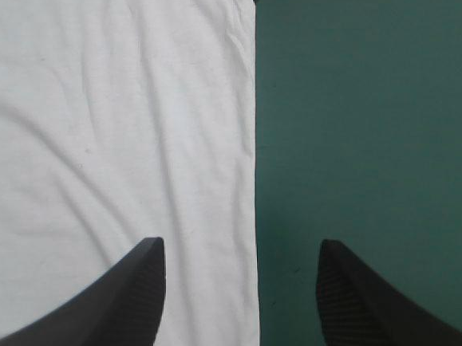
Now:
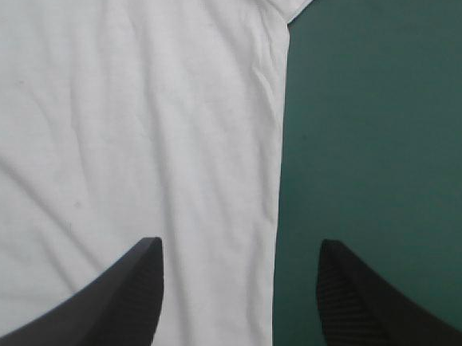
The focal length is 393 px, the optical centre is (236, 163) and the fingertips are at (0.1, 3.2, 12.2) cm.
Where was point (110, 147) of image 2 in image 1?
[114, 105]
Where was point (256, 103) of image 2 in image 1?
[232, 60]
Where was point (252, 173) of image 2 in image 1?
[232, 118]
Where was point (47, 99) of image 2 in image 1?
[62, 70]
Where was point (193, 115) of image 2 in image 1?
[181, 74]
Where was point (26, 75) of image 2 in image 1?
[46, 53]
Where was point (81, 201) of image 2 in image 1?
[91, 148]
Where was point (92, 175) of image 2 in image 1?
[99, 127]
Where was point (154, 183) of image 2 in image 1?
[151, 131]
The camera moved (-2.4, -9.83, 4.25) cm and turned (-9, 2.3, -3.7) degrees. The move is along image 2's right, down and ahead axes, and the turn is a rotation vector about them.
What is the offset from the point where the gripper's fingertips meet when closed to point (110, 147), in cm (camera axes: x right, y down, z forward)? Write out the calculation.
Same point in image 1: (114, 105)
Lens distortion: small
Without the rotation = (114, 105) rotated by (9, -2.3, 3.7) degrees = (98, 30)
Parallax in y = 30 - 147 = -117 px
Pixels from centre = 30 - 163 = -133 px
Depth = (focal length * move down - pixels from centre * move ahead) / parallax = (393 * (-9.83) - (-133) * 4.25) / (-117) = (-3863.19 - (-565.25)) / (-117) = -3297.94 / (-117) = 28.2 cm
Right of the camera = (x - centre x) * depth / focal length = (110 - 236) * 28.2 / 393 = -9.0 cm
Down from the camera = (y - centre y) * depth / focal length = (147 - 163) * 28.2 / 393 = -1.1 cm
From the fingertips = (right, down, depth) - fingertips = (-9.0, -1.1, 28.2) - (0.1, 3.2, 12.2) = (-9.1, -4.3, 16.0) cm
Would closing now pinch that exact spot? no
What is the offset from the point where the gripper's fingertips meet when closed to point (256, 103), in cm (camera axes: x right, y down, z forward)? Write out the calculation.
Same point in image 1: (232, 60)
Lens distortion: small
Without the rotation = (232, 60) rotated by (9, -2.3, 3.7) degrees = (225, -10)
Parallax in y = -10 - 103 = -113 px
Pixels from centre = -10 - 163 = -173 px
Depth = (focal length * move down - pixels from centre * move ahead) / parallax = (393 * (-9.83) - (-173) * 4.25) / (-113) = (-3863.19 - (-735.25)) / (-113) = -3127.94 / (-113) = 27.7 cm
Right of the camera = (x - centre x) * depth / focal length = (256 - 236) * 27.7 / 393 = 1.4 cm
Down from the camera = (y - centre y) * depth / focal length = (103 - 163) * 27.7 / 393 = -4.2 cm
From the fingertips = (right, down, depth) - fingertips = (1.4, -4.2, 27.7) - (0.1, 3.2, 12.2) = (1.3, -7.4, 15.5) cm
Would closing now pinch that exact spot? no
